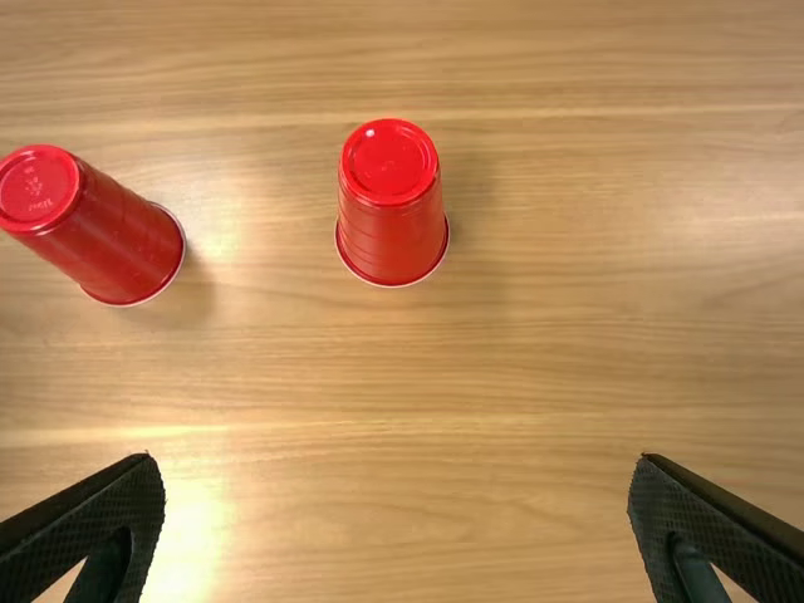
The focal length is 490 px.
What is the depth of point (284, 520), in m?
0.355
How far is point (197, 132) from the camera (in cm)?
44.3
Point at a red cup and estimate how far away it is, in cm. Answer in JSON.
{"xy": [107, 238], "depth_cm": 33.6}
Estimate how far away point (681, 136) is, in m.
0.435
